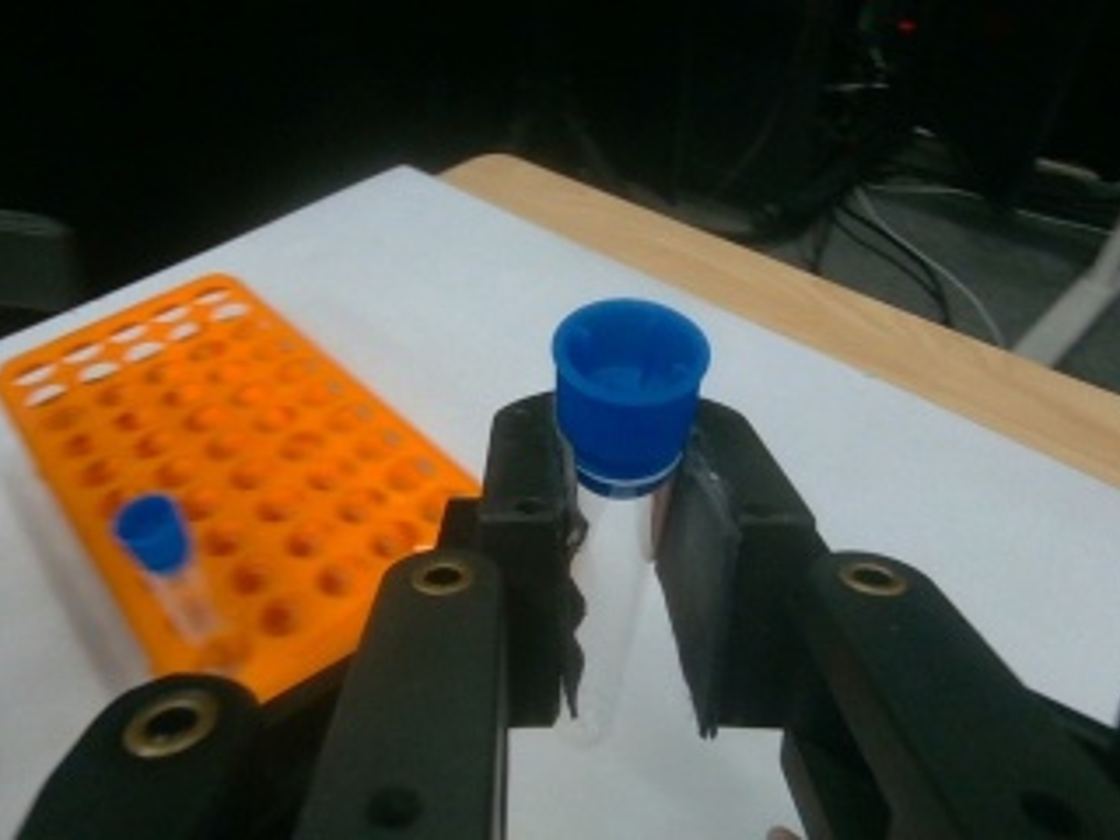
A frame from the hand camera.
[INFO] the blue cap near <628, 344> width: 0.5 inches
[INFO] object length the blue cap near <628, 344>: 0.8 inches
[INFO] the blue cap near <628, 344> observed depth: 3.0 inches
